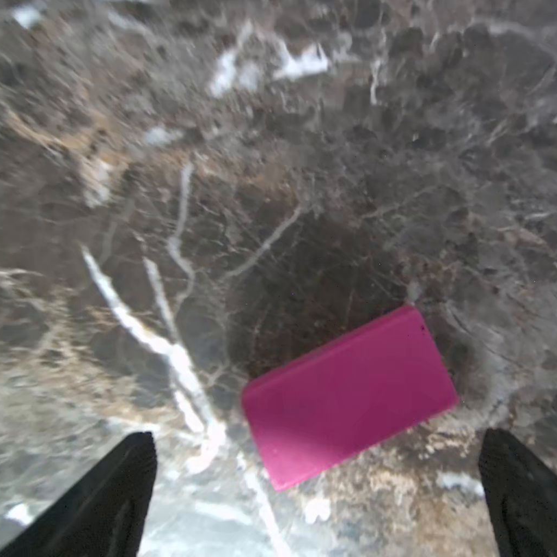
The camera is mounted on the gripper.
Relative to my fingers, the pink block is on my right.
